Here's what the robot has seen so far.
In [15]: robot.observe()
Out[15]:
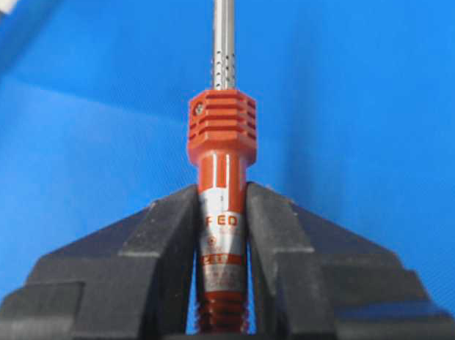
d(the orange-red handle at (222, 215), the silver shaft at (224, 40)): 0.061 meters.
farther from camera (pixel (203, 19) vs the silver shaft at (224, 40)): Pixel (203, 19).
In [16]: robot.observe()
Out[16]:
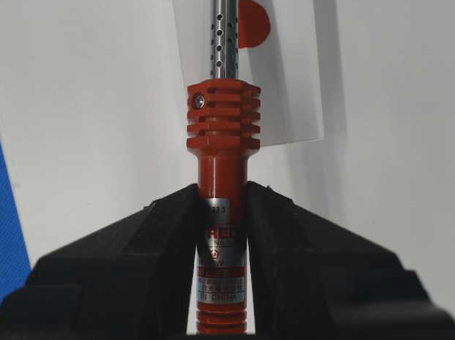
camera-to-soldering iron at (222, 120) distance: 0.150 meters.
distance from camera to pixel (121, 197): 0.225 meters.
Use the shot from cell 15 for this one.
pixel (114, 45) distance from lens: 0.263 meters.
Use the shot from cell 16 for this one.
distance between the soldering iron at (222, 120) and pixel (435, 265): 0.150 meters.
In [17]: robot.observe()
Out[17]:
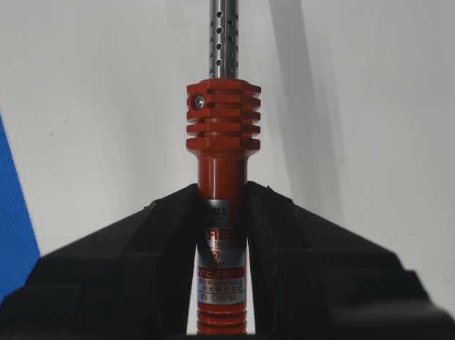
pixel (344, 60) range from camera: 0.218 meters.
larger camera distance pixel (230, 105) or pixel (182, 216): Pixel (230, 105).
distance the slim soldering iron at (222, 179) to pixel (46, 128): 0.106 meters.
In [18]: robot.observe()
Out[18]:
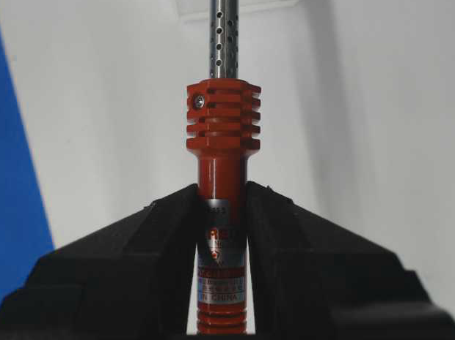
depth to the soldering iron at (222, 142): 0.149 meters.
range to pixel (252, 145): 0.154 meters.
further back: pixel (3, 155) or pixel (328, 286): Pixel (3, 155).
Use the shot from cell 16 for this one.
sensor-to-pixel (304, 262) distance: 0.082 meters.
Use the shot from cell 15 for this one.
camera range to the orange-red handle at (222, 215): 0.148 meters.
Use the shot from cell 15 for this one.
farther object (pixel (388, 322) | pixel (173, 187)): Pixel (173, 187).
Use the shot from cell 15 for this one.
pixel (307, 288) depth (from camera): 0.075 meters.
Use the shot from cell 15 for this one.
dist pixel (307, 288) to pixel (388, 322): 0.013 meters.
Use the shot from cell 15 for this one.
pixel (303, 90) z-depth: 0.239 meters.
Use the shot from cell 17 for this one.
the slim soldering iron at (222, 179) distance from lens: 0.151 meters.
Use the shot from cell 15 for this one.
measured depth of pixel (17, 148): 0.234 meters.
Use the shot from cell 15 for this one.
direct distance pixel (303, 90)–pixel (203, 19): 0.074 meters.
